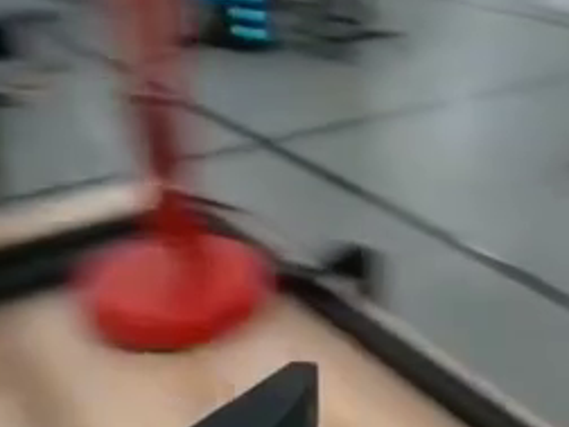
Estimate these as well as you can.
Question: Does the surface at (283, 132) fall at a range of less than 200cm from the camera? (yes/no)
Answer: no

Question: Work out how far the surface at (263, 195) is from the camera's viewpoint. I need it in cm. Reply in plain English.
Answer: The distance between the lens and the surface at (263, 195) is 306cm.

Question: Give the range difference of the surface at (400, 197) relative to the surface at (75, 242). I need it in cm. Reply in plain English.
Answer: Relative to the camera, the surface at (400, 197) is deeper than the surface at (75, 242) by 229cm.

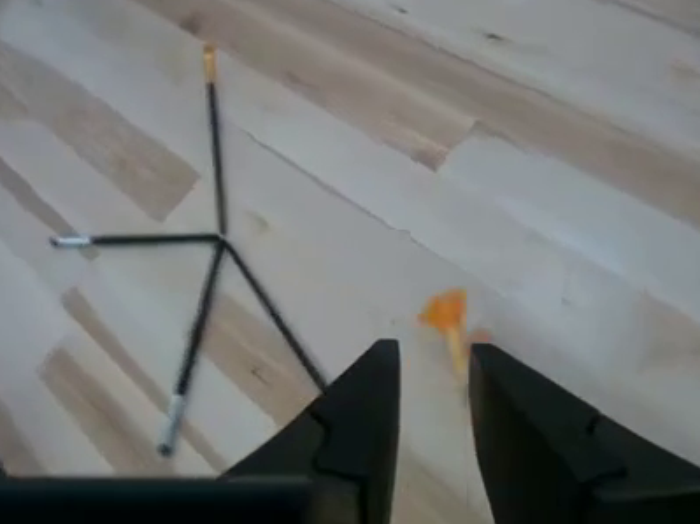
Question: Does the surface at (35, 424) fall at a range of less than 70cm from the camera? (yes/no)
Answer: yes

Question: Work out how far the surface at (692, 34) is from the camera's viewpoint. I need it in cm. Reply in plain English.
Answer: The distance between the lens and the surface at (692, 34) is 33cm.

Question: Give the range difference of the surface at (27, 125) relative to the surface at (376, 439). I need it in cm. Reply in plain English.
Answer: Relative to the camera, the surface at (27, 125) is deeper than the surface at (376, 439) by 43cm.

